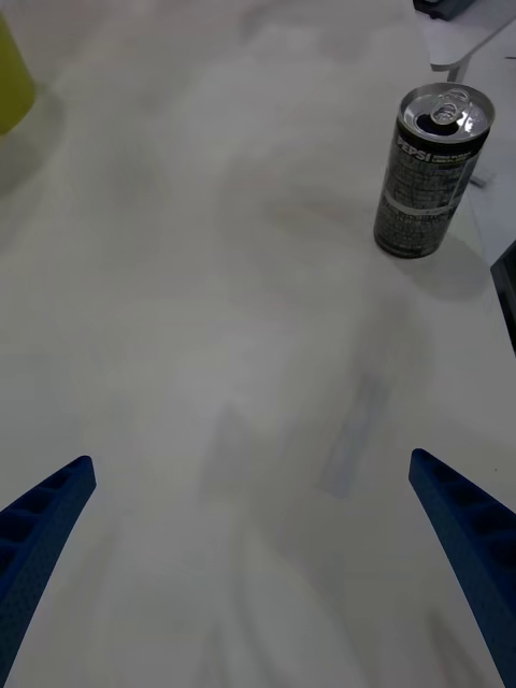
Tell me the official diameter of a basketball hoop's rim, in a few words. 18 inches (about 46 cm)
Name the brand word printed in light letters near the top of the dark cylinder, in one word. Pepsi
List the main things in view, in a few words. Drink can, yellow-green object, white table, blue gripper fingers
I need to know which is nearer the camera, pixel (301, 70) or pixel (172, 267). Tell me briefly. Closer: pixel (172, 267)
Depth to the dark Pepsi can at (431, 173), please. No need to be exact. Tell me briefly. Its depth is about 10 inches.
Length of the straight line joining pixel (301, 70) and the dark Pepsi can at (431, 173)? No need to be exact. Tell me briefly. My estimate is 11 inches.
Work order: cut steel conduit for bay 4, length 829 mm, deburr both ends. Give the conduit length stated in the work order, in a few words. 829 mm
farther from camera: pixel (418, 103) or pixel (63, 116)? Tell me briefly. My answer is pixel (63, 116).
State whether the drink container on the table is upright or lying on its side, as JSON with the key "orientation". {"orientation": "upright"}
